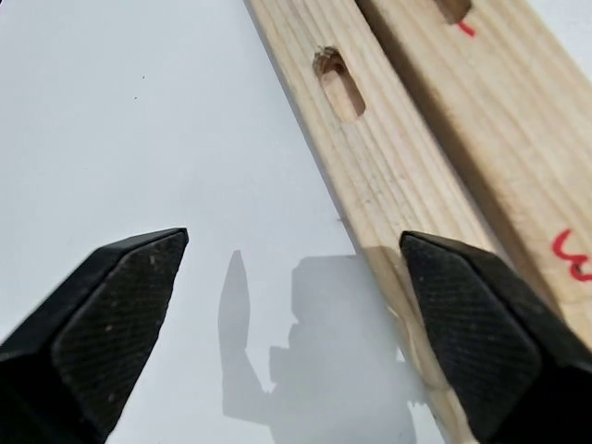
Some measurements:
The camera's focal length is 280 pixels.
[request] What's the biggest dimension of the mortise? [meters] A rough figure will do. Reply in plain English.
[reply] The physical length of the mortise comes to roughly 0.03 m.
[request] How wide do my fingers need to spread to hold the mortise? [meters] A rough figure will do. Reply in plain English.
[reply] The true width of the mortise is 0.01 m.
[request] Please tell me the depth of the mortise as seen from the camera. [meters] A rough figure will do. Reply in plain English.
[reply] Along the camera's viewing axis, the mortise is 0.11 m out.
